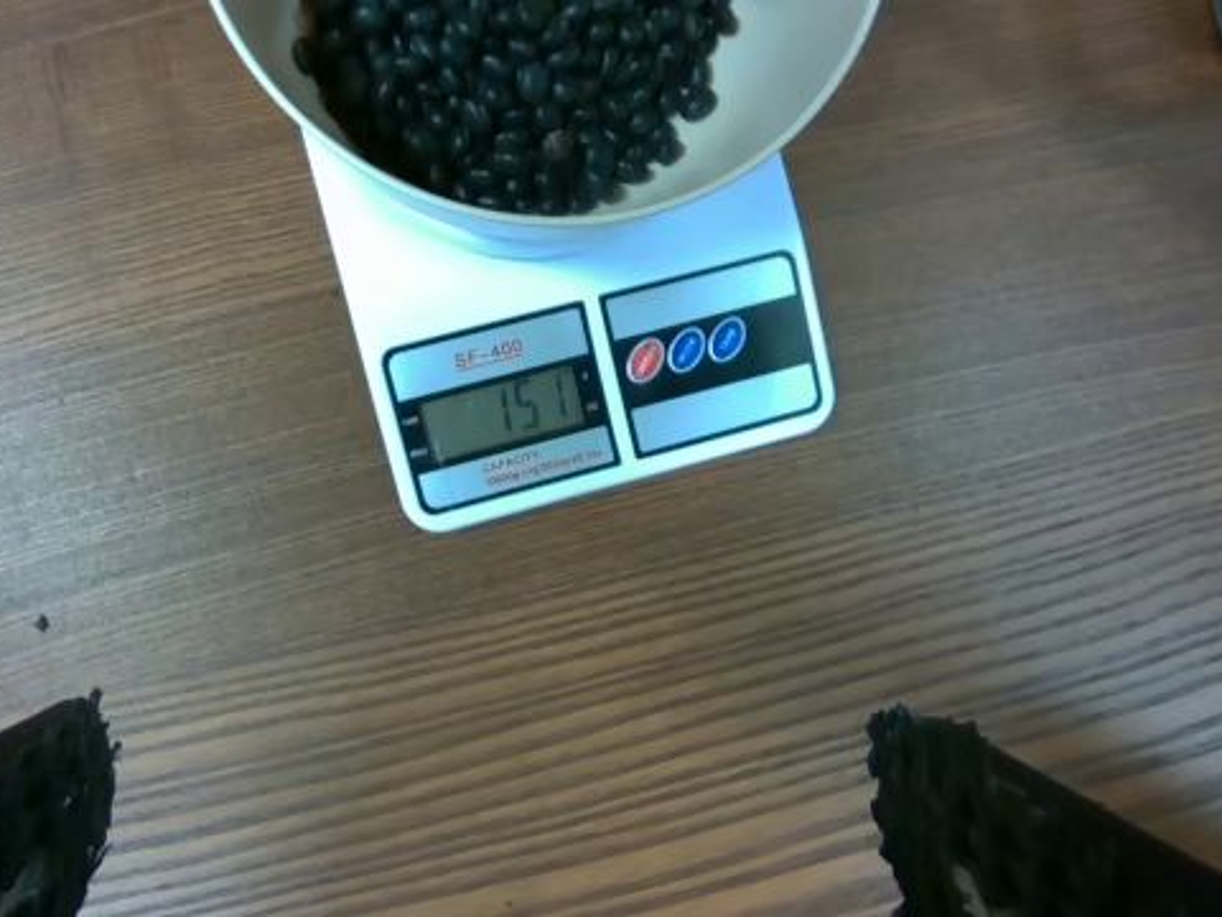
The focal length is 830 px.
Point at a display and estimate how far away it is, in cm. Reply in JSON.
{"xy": [487, 419], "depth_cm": 27.0}
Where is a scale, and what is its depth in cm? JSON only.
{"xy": [604, 365], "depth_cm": 27.3}
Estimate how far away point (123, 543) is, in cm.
27.8
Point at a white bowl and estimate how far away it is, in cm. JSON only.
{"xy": [780, 62], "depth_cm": 22.1}
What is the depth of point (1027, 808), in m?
0.073
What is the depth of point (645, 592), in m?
0.293
